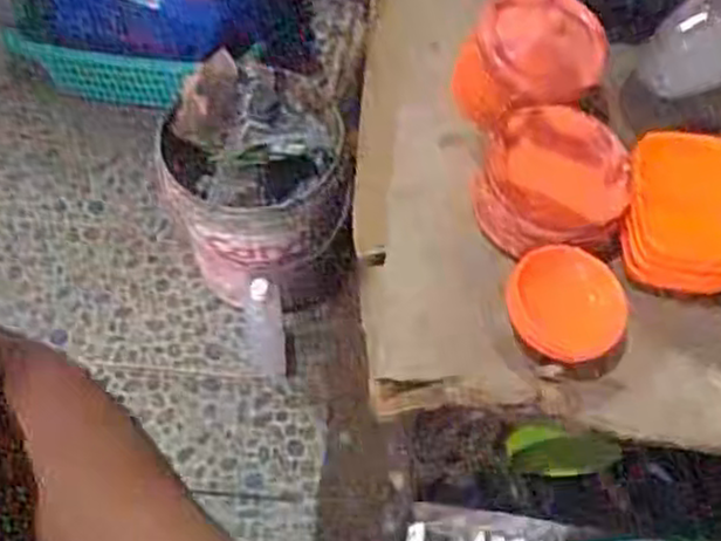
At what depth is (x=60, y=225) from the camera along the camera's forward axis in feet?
5.764

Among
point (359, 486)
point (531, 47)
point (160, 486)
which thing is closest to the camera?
point (160, 486)

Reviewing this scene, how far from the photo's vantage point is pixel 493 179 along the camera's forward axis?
539 mm

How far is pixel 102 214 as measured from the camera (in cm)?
181.7

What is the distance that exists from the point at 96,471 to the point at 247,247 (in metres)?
1.002

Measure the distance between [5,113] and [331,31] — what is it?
0.797m

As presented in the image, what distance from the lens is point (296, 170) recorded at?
147.5 cm

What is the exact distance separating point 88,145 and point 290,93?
2.051 feet

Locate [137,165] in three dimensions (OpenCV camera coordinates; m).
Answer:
(-0.477, -0.224, 1.840)

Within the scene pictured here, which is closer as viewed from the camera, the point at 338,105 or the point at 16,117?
the point at 338,105

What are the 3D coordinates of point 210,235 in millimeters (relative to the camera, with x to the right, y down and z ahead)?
(-255, -58, 1463)

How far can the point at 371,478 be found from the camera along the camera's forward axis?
1.447 m

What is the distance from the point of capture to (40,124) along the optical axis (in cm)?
197.3

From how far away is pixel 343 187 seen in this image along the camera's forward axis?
1.421 metres

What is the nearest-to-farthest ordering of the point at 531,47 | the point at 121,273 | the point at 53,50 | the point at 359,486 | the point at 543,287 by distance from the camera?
1. the point at 543,287
2. the point at 531,47
3. the point at 359,486
4. the point at 121,273
5. the point at 53,50

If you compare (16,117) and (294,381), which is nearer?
(294,381)

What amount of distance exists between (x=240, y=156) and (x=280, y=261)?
19.4 centimetres

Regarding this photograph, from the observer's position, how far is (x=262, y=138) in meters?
1.516

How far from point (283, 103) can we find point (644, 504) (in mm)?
970

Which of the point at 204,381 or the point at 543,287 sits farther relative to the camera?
the point at 204,381

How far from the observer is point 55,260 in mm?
1716

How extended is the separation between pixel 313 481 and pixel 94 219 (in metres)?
0.741

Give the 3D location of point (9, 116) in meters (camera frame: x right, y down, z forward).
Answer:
(-0.827, -0.363, 2.020)
